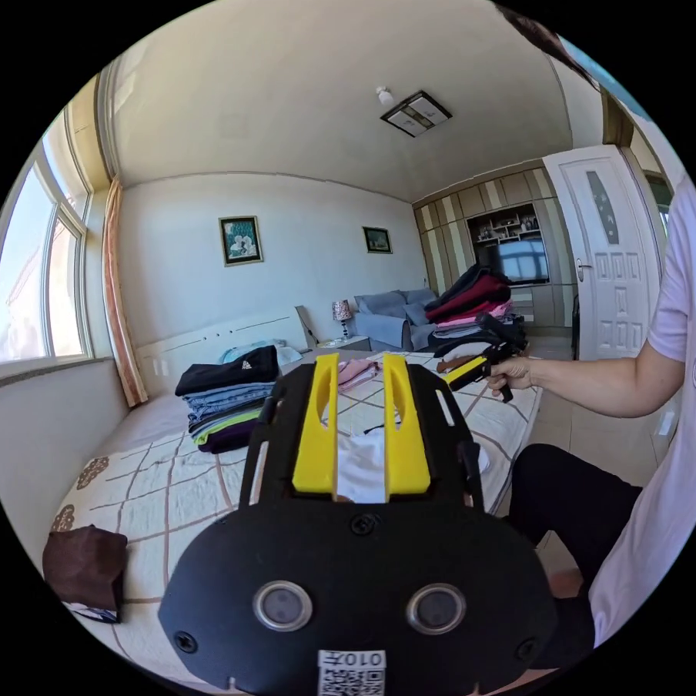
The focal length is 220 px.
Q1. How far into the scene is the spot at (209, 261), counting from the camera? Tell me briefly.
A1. Looks like 2.22 m.

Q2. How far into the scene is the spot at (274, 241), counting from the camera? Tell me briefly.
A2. Looks like 2.65 m.

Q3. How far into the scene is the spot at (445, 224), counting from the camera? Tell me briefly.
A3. Looks like 3.79 m.

